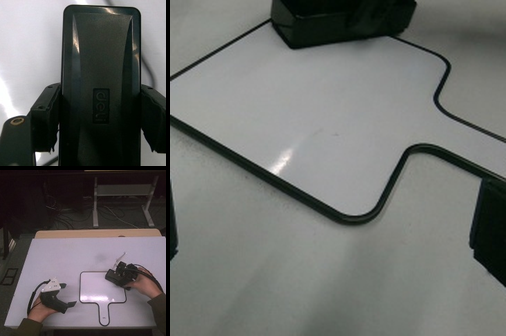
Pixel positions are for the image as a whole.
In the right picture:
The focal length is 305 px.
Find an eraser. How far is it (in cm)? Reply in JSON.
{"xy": [335, 19], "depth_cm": 24.3}
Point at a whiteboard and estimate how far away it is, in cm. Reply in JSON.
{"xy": [307, 118], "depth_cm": 20.0}
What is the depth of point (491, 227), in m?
0.077
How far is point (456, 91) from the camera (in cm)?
24.4
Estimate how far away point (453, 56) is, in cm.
27.8
